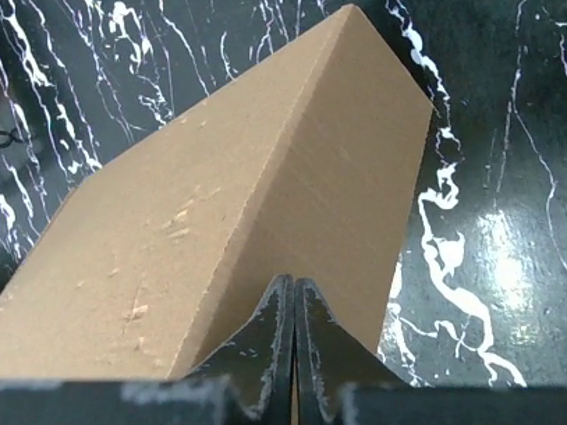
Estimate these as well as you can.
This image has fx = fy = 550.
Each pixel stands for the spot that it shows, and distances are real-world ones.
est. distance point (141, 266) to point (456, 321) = 17.0 centimeters
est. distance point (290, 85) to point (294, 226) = 6.3 centimeters
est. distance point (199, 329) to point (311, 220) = 5.1 centimeters
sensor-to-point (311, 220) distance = 16.6 centimeters
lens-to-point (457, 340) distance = 28.3 centimeters
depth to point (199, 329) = 13.3 centimeters
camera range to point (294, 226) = 16.0 centimeters
